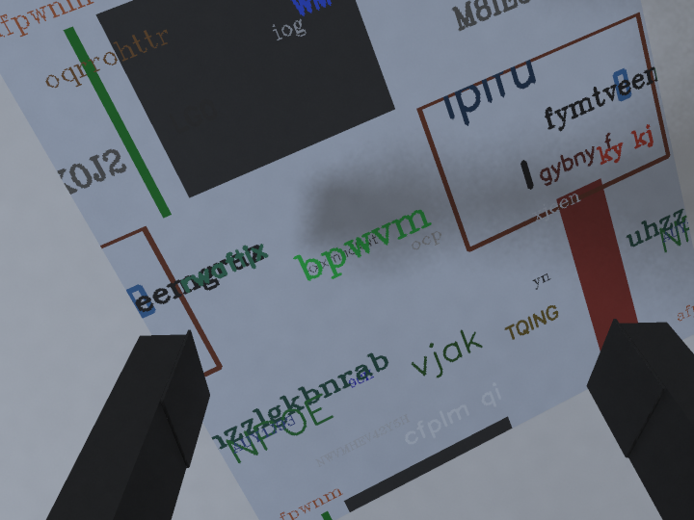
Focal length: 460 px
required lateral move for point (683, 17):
right
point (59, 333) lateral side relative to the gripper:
left
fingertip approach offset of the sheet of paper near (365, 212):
3.0 inches
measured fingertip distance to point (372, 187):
3.1 inches
